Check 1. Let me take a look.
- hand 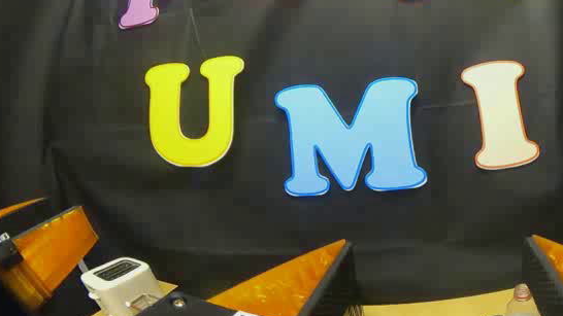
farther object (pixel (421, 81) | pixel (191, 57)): pixel (191, 57)
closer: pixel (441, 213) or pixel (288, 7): pixel (441, 213)
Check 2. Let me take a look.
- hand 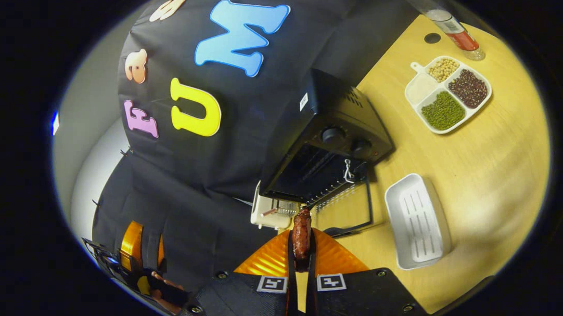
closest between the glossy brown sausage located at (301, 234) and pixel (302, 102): the glossy brown sausage located at (301, 234)
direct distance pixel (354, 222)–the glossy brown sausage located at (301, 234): 27.2 centimeters
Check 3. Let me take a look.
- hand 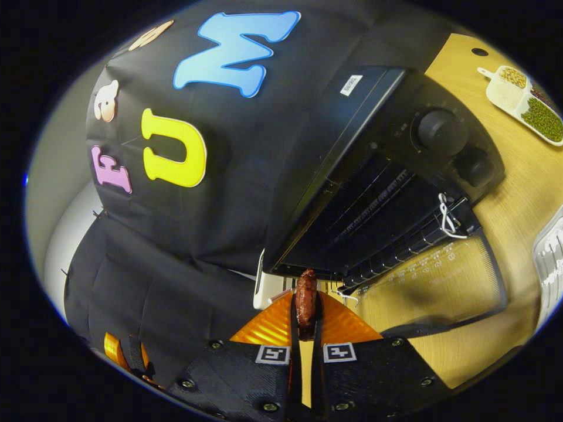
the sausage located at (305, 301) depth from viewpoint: 10.0 centimeters
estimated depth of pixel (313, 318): 9.2 centimeters
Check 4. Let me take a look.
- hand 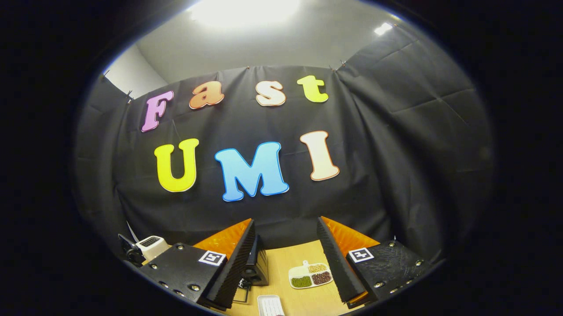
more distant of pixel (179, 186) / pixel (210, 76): pixel (210, 76)
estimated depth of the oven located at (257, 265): 30.9 centimeters
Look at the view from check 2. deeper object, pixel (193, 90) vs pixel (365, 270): pixel (193, 90)
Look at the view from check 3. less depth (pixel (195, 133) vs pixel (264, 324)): pixel (264, 324)
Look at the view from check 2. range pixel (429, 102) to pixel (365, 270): 29.4 centimeters
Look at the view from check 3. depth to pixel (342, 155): 12.0 centimeters
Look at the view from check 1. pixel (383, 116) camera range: 73.6 centimeters
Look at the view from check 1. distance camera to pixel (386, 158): 73.4 centimeters
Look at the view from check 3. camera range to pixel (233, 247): 84.0 centimeters
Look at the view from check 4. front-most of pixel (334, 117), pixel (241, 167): pixel (241, 167)
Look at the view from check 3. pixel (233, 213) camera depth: 69.8 centimeters
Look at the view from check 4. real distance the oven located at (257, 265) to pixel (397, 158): 82.5 centimeters
